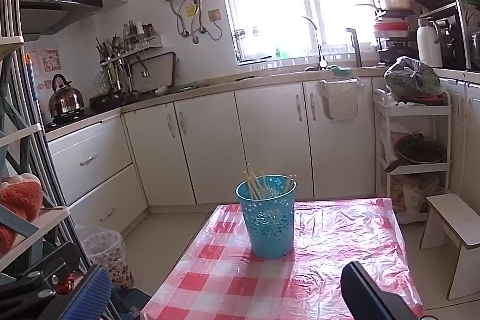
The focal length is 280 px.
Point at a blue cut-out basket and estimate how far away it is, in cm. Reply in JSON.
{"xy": [268, 219], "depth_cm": 57.7}
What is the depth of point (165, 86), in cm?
196.7
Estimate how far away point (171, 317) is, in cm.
49.5
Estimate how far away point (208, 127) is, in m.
1.601
